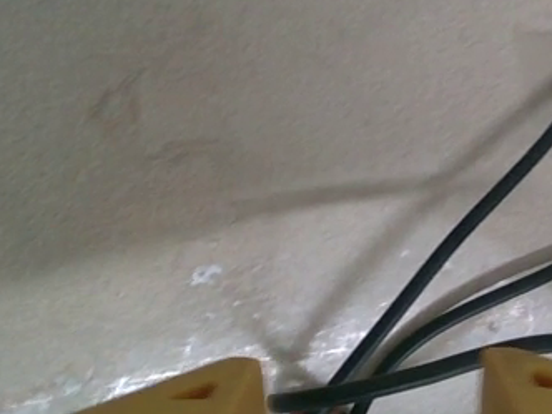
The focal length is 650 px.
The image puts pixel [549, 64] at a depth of 13 cm.
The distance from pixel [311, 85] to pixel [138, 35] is 3 cm.
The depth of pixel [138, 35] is 11 cm.
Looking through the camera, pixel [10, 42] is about 11 cm away.
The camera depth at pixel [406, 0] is 12 cm.
